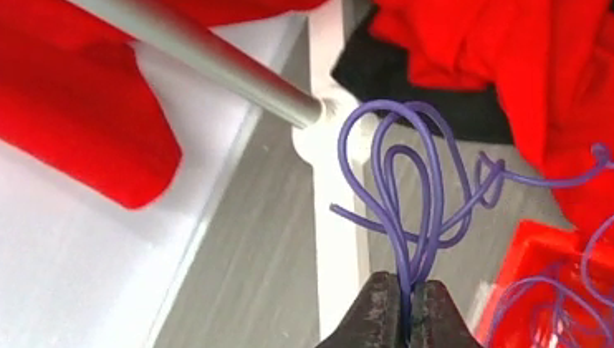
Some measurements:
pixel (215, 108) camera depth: 57.3cm
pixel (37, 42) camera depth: 44.1cm
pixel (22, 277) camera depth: 50.8cm
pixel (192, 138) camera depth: 56.2cm
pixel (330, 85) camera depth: 50.9cm
